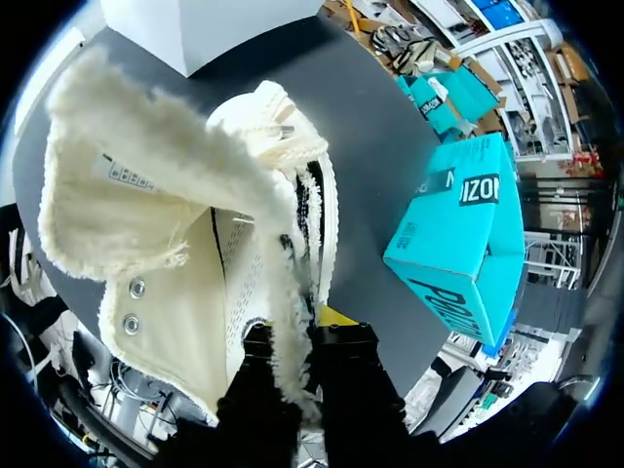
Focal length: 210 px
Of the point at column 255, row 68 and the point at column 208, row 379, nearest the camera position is the point at column 208, row 379.
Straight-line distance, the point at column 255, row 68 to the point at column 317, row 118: 12 centimetres.
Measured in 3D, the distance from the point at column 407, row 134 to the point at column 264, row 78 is 26 centimetres.
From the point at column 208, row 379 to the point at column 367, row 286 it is 26 centimetres.
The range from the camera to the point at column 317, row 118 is 25 centimetres.
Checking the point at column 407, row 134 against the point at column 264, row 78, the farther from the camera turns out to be the point at column 407, row 134.
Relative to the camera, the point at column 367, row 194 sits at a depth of 29 centimetres.
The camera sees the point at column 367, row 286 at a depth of 30 centimetres.
